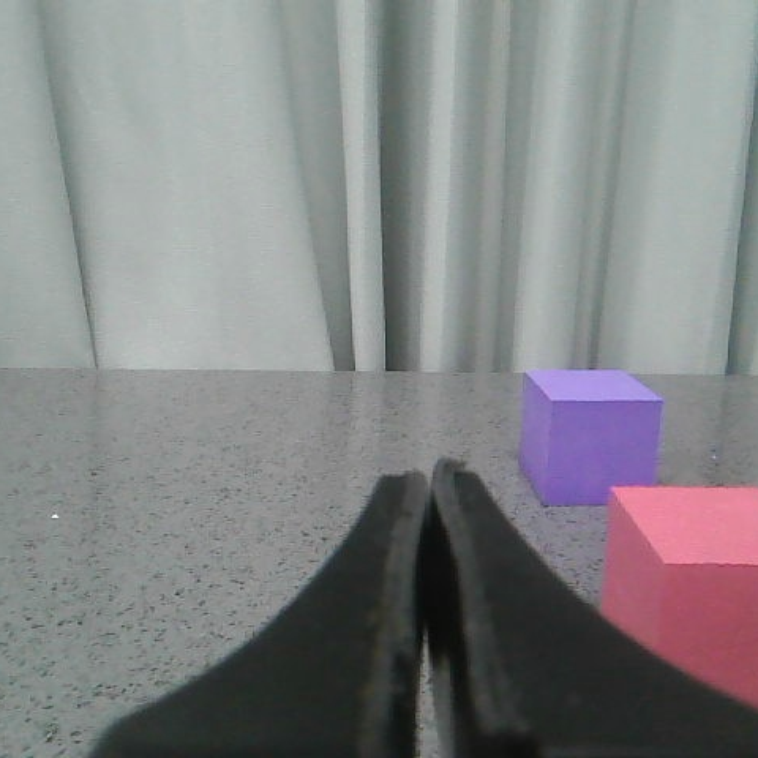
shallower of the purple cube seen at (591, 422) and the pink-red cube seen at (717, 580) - The pink-red cube
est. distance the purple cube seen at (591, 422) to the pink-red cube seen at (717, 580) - 167 mm
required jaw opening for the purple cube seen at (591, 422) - 79 mm
